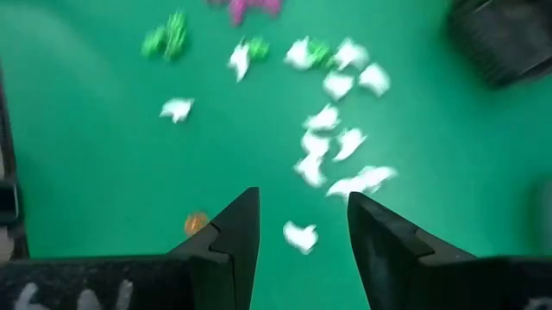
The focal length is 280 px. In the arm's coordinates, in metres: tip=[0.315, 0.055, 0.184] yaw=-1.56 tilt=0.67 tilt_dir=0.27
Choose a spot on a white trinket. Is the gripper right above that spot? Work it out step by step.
White trinket: at (300, 236)
Where the gripper would land: (324, 224)
Offset right in the image ≈ -0.025 m
Offset up in the image ≈ -0.012 m
Image right, in the arm's axes = (cos(yaw), sin(yaw)) = (cos(-1.56), sin(-1.56)) = (0.011, -1.000)
Image up, in the arm's axes = (-sin(yaw), cos(yaw)) = (1.000, 0.011)
Move = offset right × image right + offset up × image up = -0.025 × (0.011, -1.000) + (-0.012) × (1.000, 0.011) = (-0.012, 0.025) m
Target = tip + move = (0.315, 0.055) + (-0.012, 0.025) = (0.303, 0.080) m
Distance to move = √((-0.012)² + 0.025²) = 0.028 m
Lined up (within 0.02 m)? 0.028 ≥ 0.02, so no
